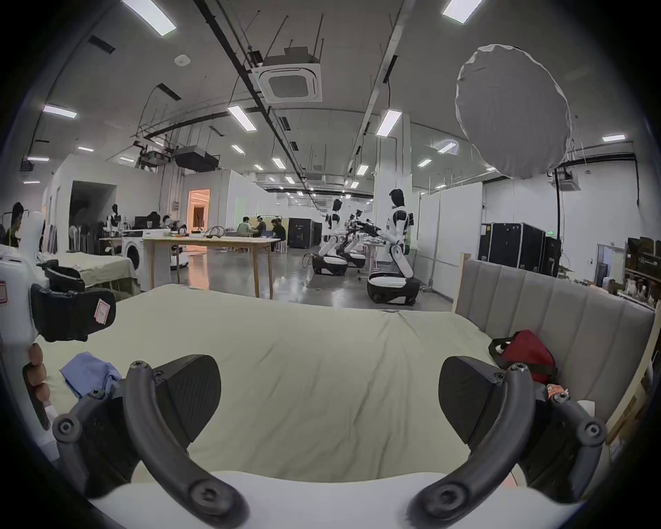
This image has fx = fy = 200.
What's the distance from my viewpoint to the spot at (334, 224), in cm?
Looks like 371.3 centimeters.
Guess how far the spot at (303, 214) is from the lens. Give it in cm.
Roughly 784.3 centimeters from the viewpoint.
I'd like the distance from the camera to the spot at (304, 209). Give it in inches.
It's about 309.8 inches away.
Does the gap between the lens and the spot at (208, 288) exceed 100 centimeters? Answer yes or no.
yes
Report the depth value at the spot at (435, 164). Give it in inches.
About 269.9 inches from the camera.
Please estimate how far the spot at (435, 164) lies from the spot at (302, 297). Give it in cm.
Roughly 801.8 centimeters in a straight line.
